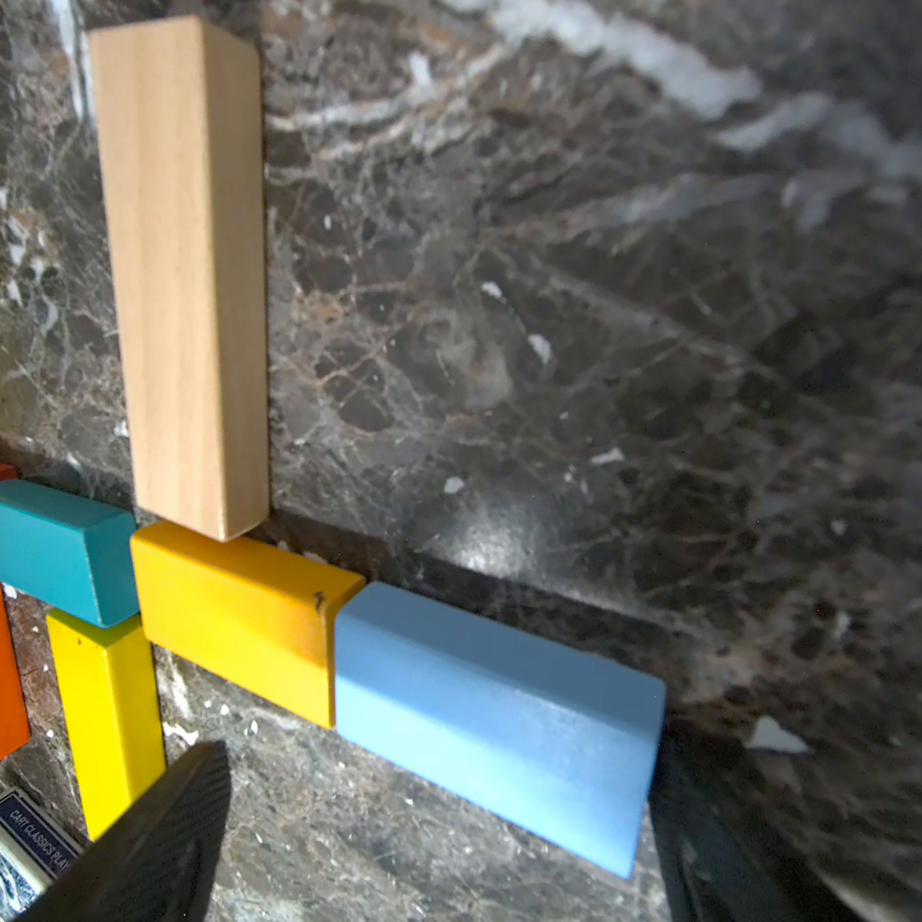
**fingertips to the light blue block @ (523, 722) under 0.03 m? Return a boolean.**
True

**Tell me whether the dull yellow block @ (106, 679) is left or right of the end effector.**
left

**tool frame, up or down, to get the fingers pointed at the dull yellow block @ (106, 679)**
down

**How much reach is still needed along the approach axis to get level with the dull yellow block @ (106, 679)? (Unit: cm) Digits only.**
5.0

